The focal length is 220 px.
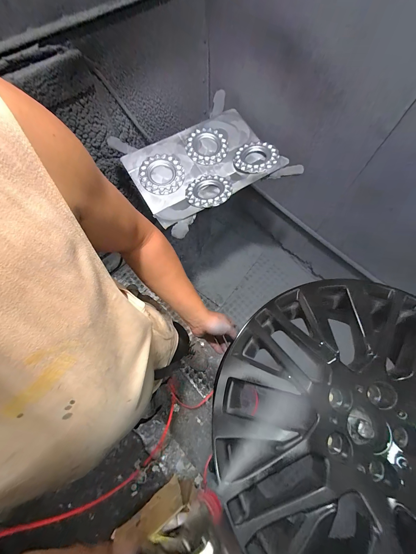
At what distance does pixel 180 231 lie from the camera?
28.91 inches

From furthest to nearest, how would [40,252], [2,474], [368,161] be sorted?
[368,161], [2,474], [40,252]

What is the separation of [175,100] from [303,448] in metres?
1.448

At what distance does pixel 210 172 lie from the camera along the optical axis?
0.881m

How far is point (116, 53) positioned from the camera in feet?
2.694

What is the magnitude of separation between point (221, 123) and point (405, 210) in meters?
0.834

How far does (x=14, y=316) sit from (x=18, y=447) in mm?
137

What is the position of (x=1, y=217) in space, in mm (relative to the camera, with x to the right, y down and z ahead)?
(-143, -42, 155)

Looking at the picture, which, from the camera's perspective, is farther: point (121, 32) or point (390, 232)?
point (390, 232)

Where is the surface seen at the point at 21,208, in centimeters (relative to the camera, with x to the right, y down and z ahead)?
(-13.7, -5.0, 16.5)

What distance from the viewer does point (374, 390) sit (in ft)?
1.304

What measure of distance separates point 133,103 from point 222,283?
1.036 m

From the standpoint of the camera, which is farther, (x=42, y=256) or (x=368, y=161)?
(x=368, y=161)

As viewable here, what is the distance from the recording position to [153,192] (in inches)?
32.94

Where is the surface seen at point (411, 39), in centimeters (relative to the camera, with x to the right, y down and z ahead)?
(47.2, -55.2, 52.2)

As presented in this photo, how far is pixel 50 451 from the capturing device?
0.236 metres

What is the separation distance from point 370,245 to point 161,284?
3.590 ft

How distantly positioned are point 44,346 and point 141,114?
1176mm

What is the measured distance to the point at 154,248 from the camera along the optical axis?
42.7 cm

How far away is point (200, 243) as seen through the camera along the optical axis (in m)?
1.537

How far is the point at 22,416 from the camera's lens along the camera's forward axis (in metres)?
0.197

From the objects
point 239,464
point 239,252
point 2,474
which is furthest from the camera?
point 239,252
